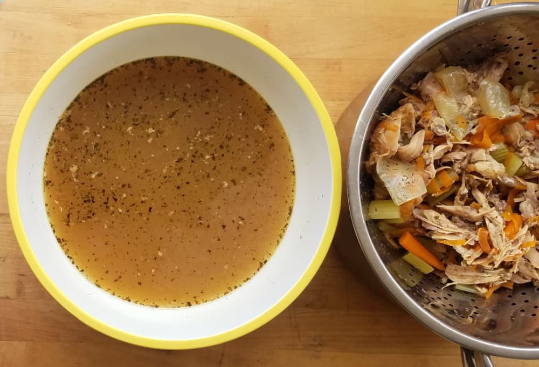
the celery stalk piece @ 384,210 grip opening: 1.4 cm
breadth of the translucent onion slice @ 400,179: 2.9 cm
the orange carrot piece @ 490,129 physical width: 1.8 cm
